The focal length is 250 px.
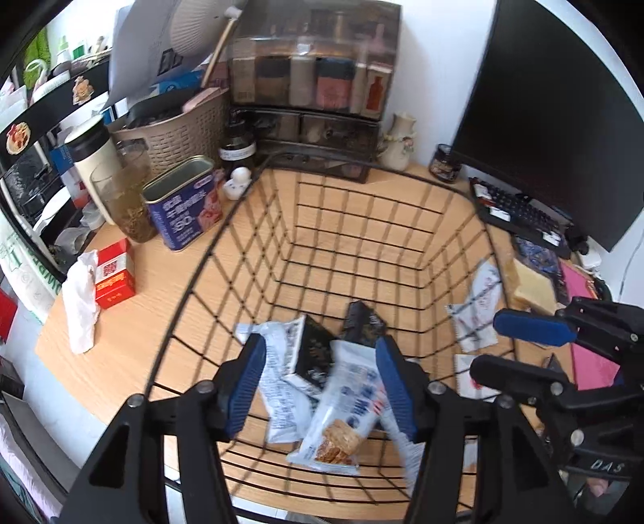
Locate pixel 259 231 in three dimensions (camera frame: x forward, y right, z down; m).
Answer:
(0.314, -0.077, -0.056)

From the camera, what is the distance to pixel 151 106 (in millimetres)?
209

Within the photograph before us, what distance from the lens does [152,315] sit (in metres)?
0.232

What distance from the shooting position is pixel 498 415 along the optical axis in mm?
53

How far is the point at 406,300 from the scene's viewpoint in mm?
273

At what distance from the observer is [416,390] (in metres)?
0.075

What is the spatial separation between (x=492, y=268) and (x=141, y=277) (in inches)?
19.47

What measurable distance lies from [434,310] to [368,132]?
26.7 cm

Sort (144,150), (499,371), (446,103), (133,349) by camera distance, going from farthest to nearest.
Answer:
(446,103), (144,150), (133,349), (499,371)

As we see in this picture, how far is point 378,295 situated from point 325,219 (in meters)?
0.131

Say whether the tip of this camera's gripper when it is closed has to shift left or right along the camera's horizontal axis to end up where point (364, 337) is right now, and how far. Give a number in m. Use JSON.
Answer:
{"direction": "right", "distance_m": 0.038}

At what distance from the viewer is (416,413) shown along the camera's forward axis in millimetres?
66

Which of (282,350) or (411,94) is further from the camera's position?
(411,94)

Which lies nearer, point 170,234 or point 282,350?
point 282,350

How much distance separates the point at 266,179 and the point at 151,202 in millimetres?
209

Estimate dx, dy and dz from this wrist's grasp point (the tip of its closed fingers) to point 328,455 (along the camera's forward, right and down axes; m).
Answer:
(0.018, 0.007, 0.101)

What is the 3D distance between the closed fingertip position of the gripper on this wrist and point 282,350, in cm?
7.7

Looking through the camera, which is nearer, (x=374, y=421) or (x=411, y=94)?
(x=374, y=421)

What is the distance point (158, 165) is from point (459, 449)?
1.269 ft

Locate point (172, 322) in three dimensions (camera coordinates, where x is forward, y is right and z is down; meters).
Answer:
(0.111, -0.076, 0.025)

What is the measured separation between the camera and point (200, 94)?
0.846ft

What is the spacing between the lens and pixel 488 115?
22.7 centimetres

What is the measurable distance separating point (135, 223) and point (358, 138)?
341 millimetres

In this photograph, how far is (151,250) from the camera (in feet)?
0.924

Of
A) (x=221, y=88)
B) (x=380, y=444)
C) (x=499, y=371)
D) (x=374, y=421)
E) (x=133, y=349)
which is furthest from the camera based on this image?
(x=221, y=88)

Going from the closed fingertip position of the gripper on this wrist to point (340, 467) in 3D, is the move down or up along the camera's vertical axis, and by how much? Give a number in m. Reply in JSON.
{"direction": "down", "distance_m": 0.117}

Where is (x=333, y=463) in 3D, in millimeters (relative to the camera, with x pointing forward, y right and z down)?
(149, 11, 145)
